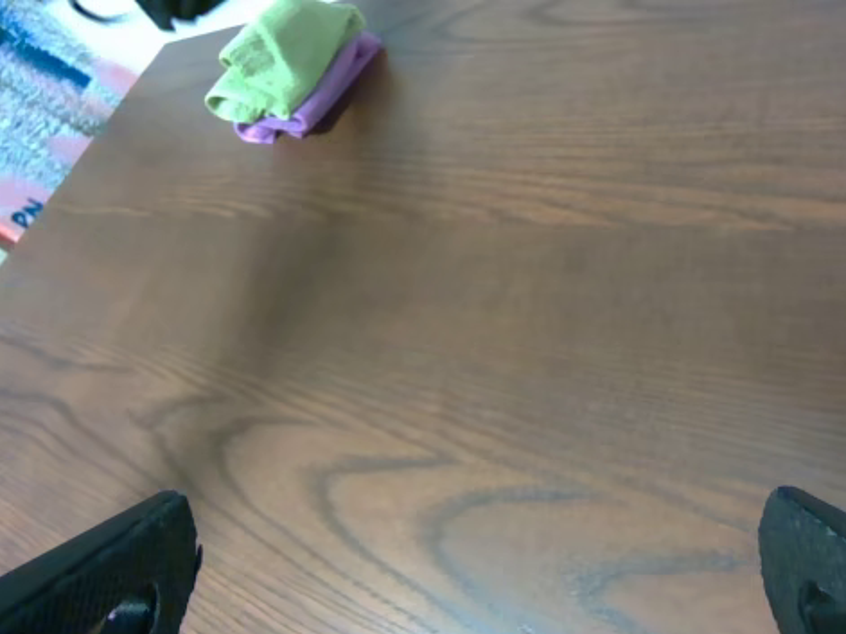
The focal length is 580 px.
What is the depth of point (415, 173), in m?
0.510
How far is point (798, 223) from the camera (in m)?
0.338
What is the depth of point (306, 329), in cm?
47.3
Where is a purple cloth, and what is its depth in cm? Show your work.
Location: (261, 133)
Edges: (252, 142), (380, 49)
Span in the image = √((380 − 252)² + (142 − 49)²) = 158 px
Real span ≈ 17.5 cm
Depth = focal length × real span ÷ span in the image = 580 × 17.5 ÷ 158 = 64.2 cm
